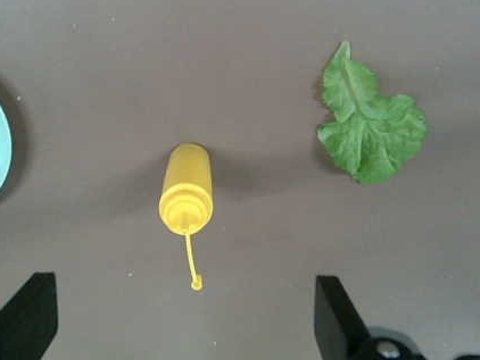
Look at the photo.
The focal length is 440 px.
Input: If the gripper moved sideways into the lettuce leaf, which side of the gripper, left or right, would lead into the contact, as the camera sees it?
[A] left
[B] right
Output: [B]
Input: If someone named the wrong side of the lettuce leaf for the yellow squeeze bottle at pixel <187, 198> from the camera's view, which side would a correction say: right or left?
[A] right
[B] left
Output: [B]
